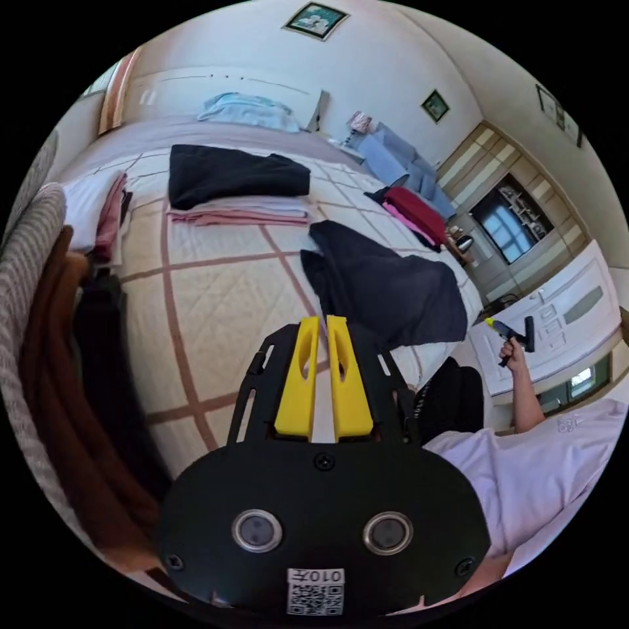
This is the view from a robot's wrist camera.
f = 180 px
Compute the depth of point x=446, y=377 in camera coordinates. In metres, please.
It's roughly 0.465 m from the lens.
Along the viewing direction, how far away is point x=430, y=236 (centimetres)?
It's roughly 63.8 cm from the lens.
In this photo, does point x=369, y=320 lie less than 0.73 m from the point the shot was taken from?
Yes.
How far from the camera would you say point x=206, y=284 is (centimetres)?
Around 21.5 cm.
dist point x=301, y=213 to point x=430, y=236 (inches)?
24.2 in
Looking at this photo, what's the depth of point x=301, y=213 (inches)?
The camera is 12.8 in from point x=301, y=213.
